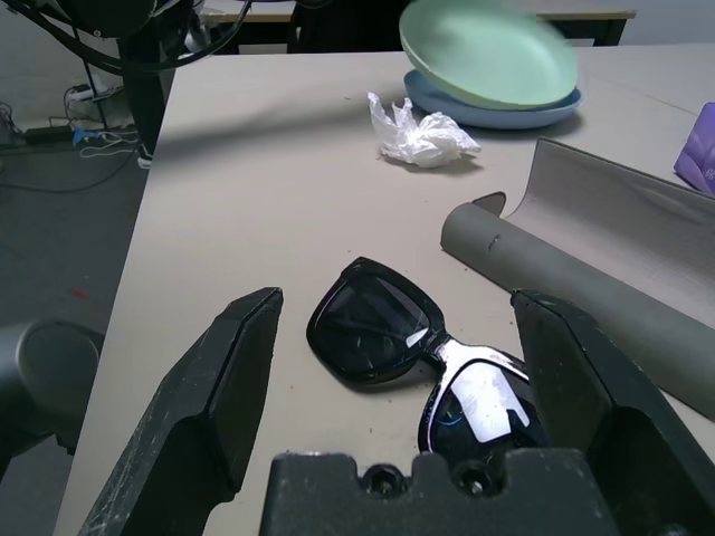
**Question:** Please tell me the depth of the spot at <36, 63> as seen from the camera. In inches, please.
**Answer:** I'd say 84.7 inches.

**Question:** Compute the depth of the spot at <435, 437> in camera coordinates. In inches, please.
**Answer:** Roughly 6.0 inches from the viewpoint.

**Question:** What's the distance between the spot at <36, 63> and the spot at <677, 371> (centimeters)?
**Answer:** Approximately 281.9 centimeters.

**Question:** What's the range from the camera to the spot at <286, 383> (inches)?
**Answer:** Looks like 7.0 inches.

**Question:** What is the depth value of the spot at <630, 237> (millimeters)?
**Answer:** Maybe 251 millimeters.

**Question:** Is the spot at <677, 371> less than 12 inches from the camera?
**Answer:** yep

